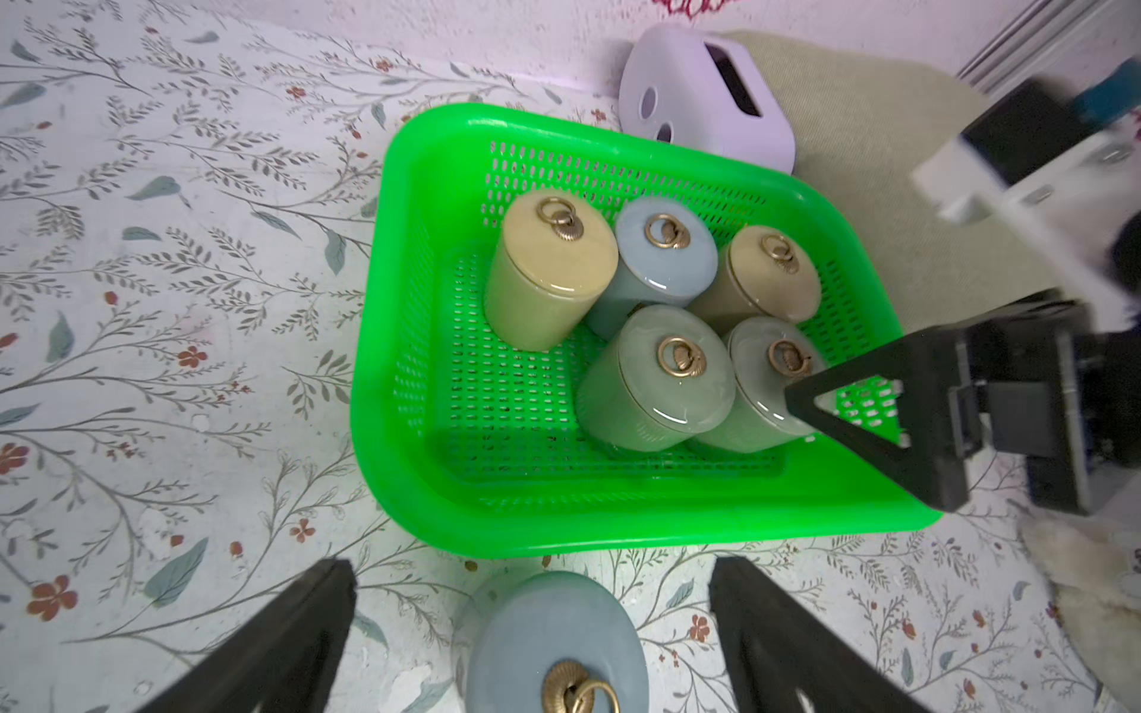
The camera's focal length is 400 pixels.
Operator: If a marble started at the yellow canister at [766, 280] and rolled straight toward the left edge of the photo, would it cross the photo's centre line? Answer in JSON.
Robot: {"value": "yes"}
Operator: To push the tea canister at [556, 251] away from the yellow canister at [766, 280], should I put my hand on the right or left side of the tea canister at [556, 251], as seen from the camera? Answer in JSON.
Robot: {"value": "right"}
